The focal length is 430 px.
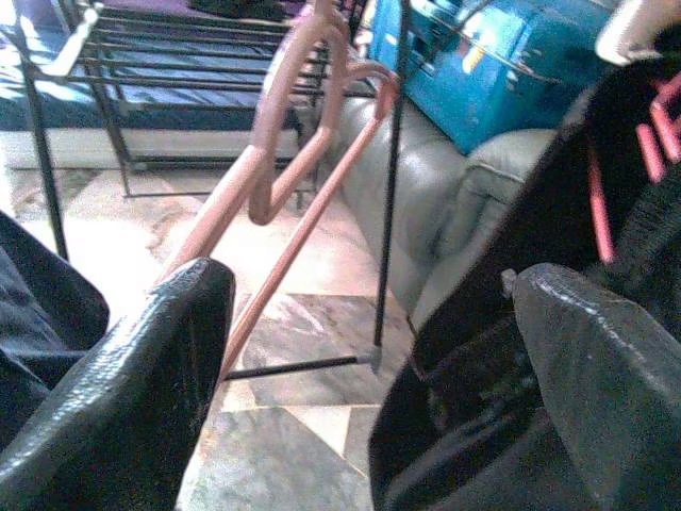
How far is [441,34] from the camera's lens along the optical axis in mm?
848

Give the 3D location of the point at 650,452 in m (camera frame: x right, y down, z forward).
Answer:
(0.044, 0.029, 0.060)

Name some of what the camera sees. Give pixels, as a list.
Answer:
- pink plastic hanger [279, 192]

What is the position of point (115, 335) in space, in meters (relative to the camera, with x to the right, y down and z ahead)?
(-0.034, 0.013, 0.064)

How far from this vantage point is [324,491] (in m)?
0.750

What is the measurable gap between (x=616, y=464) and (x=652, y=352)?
1.9 cm

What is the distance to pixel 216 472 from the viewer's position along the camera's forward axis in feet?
2.418

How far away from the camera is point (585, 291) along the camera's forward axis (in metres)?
0.078

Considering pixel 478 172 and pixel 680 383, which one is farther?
pixel 478 172

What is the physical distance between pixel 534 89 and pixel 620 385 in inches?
29.72

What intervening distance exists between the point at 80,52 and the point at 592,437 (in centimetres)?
83.3

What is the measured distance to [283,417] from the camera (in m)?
0.835

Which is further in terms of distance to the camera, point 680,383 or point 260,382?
point 260,382

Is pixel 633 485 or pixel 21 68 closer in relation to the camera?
pixel 633 485

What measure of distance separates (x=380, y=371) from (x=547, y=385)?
889mm

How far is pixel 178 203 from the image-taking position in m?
1.243

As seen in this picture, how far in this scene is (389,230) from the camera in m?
0.882

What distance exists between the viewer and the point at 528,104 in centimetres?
72.3
